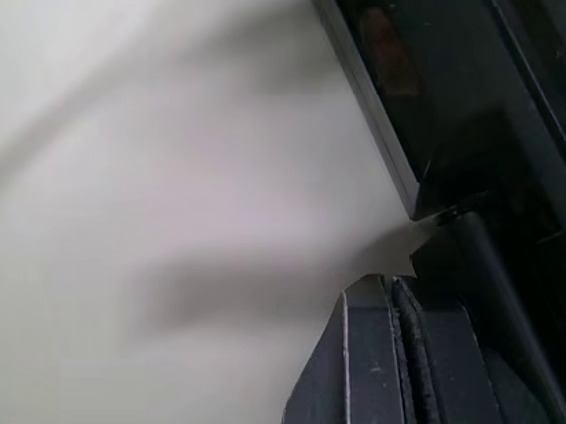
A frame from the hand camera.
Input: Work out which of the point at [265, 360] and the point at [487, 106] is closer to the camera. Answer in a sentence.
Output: It looks like the point at [487, 106] is nearer.
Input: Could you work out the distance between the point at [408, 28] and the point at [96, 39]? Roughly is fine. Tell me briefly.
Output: Around 8 centimetres, point to point.
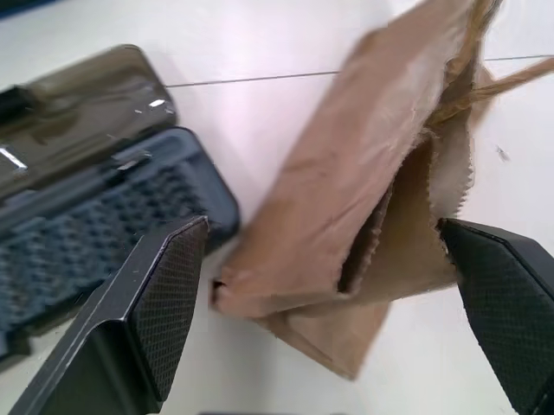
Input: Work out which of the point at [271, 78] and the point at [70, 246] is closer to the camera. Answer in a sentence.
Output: It looks like the point at [70, 246] is nearer.
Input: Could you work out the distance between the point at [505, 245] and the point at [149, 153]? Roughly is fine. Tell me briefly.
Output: Around 18 centimetres, point to point.
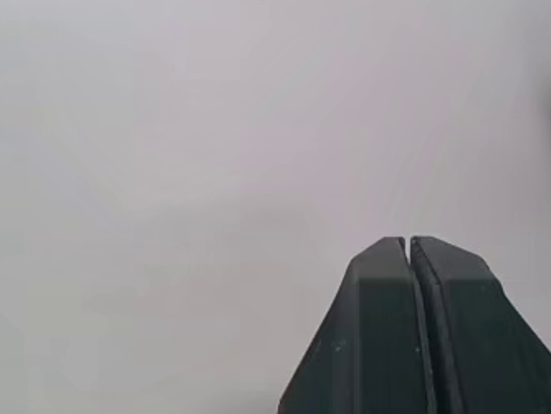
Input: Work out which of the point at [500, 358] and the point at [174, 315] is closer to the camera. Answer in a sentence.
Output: It looks like the point at [500, 358] is nearer.
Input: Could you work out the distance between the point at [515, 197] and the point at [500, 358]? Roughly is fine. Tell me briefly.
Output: Around 8 centimetres, point to point.
